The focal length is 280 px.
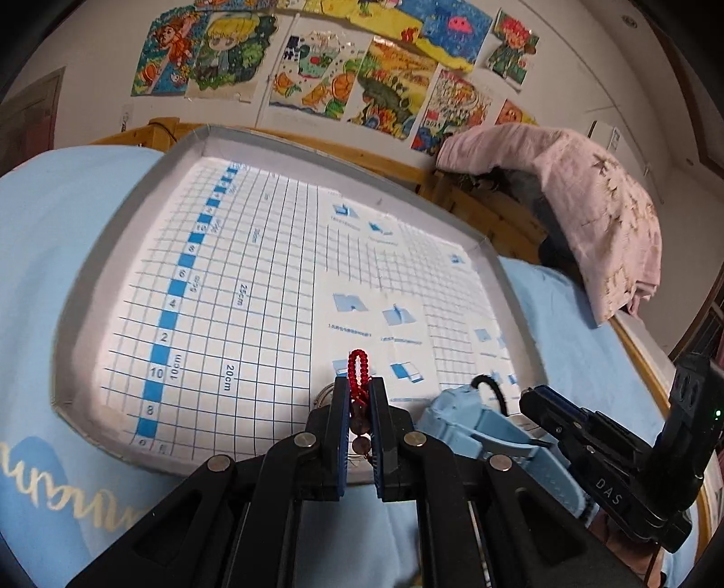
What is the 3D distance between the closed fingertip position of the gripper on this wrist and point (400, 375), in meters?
0.058

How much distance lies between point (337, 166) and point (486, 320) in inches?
8.69

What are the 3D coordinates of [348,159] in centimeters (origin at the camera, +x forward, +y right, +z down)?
(87.1, -3.3, -54.8)

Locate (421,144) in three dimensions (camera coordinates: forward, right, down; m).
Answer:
(0.903, 0.240, -0.654)

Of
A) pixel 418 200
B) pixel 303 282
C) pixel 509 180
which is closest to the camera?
pixel 303 282

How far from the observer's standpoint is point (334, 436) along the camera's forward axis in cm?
7.9

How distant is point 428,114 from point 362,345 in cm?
103.6

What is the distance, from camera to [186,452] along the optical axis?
0.325ft

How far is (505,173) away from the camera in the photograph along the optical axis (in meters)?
0.645

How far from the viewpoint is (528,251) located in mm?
614

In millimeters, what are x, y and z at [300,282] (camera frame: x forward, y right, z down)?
(178, -37, -22)

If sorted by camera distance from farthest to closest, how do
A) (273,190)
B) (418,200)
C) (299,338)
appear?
(418,200)
(273,190)
(299,338)

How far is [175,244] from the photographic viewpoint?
0.474 ft

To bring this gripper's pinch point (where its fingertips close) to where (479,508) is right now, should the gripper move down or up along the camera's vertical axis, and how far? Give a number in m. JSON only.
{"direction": "down", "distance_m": 0.019}

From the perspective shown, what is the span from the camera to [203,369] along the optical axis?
0.124m

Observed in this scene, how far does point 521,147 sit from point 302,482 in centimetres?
77.5

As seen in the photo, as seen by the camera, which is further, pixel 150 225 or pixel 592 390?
pixel 592 390

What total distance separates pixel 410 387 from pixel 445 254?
17.9cm

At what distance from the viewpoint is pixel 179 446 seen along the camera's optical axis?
3.90 inches

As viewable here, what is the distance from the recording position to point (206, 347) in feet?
0.424

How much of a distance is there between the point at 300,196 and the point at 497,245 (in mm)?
698

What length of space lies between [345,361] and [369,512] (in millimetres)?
89

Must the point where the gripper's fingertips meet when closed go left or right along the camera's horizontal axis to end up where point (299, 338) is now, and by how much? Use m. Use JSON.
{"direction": "left", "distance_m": 0.033}

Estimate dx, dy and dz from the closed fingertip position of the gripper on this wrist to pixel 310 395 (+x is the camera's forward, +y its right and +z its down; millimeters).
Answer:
(14, -26, 8)

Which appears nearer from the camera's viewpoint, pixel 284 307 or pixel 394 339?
pixel 284 307

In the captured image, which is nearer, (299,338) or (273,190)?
(299,338)

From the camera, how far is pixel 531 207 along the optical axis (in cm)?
56.7
